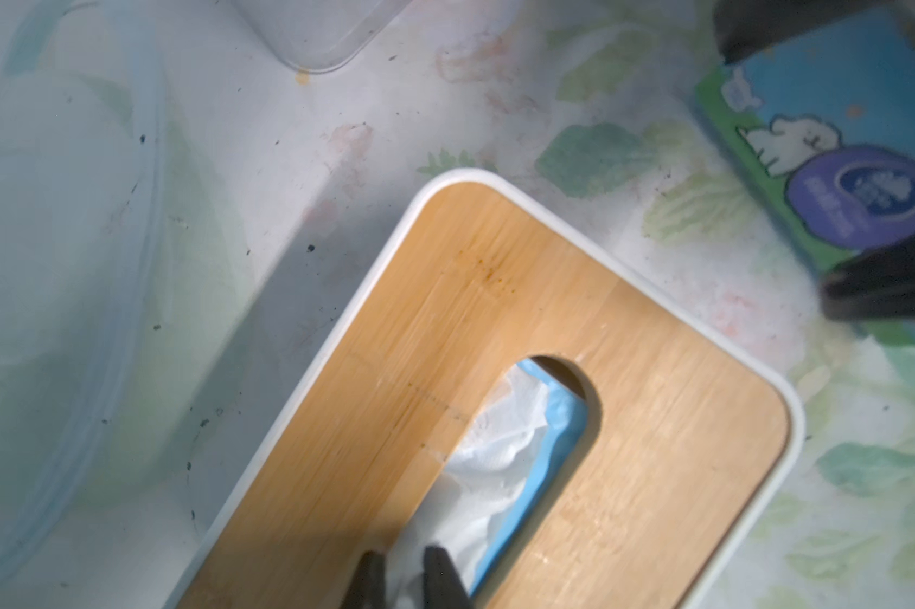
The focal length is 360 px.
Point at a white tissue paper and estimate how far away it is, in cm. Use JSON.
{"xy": [476, 491], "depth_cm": 10.3}
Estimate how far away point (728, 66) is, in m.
0.143
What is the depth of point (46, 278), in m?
0.172
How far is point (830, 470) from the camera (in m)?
0.166
